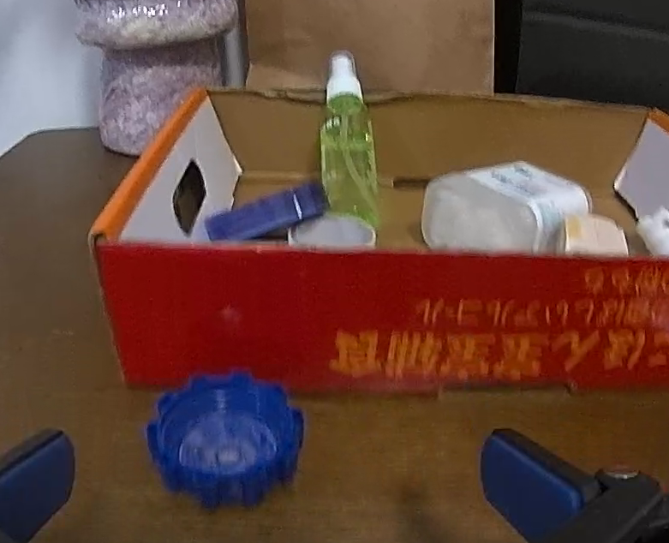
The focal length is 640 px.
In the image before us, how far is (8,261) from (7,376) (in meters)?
0.12

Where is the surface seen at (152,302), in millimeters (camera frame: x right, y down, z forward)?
(-68, 12, 231)

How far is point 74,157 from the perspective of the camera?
0.50 m

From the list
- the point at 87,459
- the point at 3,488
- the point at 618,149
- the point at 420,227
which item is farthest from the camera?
the point at 618,149

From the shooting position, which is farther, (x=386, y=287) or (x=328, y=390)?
(x=328, y=390)

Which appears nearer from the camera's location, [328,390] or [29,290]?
[328,390]

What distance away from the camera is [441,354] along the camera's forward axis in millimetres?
245

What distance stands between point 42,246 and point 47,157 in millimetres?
176

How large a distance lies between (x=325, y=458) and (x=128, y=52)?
36.2cm

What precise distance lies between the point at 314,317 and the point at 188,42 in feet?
1.05

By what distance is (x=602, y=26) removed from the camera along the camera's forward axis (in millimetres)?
432

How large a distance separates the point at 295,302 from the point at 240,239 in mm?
103

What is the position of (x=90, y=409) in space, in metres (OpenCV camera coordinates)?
(-0.099, 0.057, 0.244)

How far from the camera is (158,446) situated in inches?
7.97

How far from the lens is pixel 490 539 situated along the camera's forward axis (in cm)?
19.7

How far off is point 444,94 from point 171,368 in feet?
0.89

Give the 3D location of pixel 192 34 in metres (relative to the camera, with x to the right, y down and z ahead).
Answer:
(-0.103, -0.177, 0.445)

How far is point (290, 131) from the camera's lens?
431 millimetres

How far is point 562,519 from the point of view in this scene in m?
0.10

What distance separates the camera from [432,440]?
9.35 inches

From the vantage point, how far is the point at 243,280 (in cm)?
22.5

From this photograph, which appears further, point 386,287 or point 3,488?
point 386,287

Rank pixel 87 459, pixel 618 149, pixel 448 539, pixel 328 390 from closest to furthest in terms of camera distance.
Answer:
pixel 448 539
pixel 87 459
pixel 328 390
pixel 618 149
